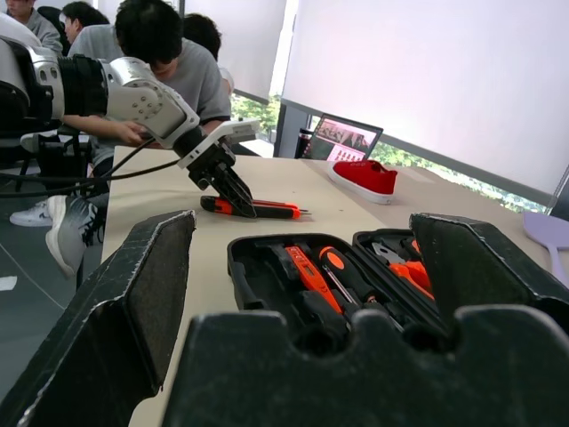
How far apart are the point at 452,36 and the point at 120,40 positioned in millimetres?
861

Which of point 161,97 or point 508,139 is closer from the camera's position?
point 161,97

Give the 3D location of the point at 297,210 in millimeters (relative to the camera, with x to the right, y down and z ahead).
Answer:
(23, -1, 492)

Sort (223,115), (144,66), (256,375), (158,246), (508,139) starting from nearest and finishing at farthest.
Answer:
(256,375) → (158,246) → (144,66) → (508,139) → (223,115)

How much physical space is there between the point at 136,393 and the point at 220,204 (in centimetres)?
40.4

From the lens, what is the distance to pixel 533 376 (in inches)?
1.67

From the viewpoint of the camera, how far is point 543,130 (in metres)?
0.76

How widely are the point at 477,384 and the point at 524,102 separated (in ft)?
3.13

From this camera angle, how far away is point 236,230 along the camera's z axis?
1.442 feet

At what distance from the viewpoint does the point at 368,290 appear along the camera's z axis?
32.3cm

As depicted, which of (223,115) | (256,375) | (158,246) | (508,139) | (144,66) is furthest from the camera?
(223,115)

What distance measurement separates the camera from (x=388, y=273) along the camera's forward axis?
34.4 cm

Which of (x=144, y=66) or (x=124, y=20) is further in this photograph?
(x=124, y=20)

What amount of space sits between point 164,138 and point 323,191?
0.31m

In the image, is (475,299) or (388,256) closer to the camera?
(475,299)

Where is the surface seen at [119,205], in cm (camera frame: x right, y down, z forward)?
(-20.3, -0.8, 43.8)

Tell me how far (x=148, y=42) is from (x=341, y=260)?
81.6 cm

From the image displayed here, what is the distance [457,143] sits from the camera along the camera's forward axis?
0.91 m

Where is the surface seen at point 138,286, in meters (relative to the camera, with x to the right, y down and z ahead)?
(-0.025, 0.013, 0.061)

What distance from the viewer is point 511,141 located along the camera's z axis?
80.9 centimetres

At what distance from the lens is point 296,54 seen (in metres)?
1.49

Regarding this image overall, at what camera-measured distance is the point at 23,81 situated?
0.31m

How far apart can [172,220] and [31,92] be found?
12.71 inches
